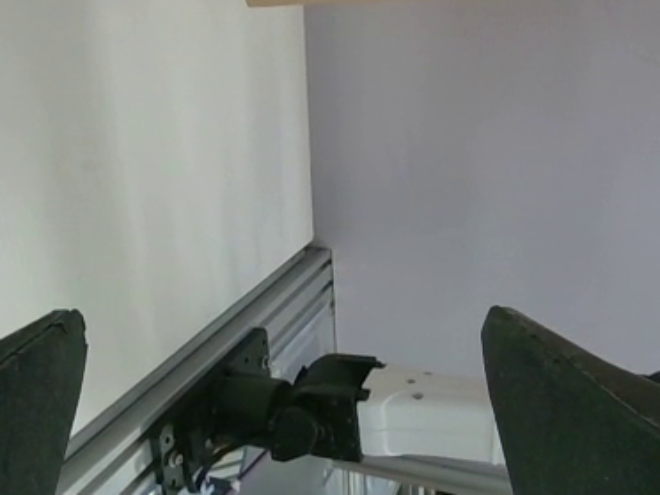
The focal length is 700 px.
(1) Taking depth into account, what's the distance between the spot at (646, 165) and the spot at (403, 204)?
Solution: Approximately 26.2 cm
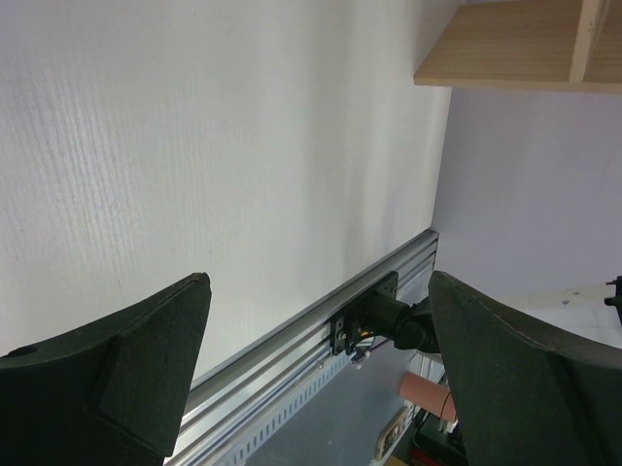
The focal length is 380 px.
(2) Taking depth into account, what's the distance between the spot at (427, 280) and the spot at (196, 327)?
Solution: Approximately 80.0 cm
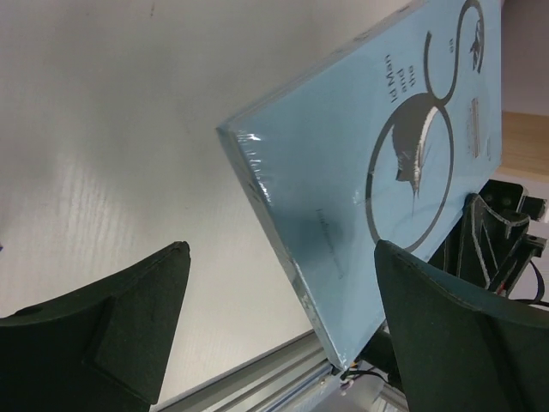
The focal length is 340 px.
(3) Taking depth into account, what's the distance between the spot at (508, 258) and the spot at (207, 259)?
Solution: Approximately 25.1 cm
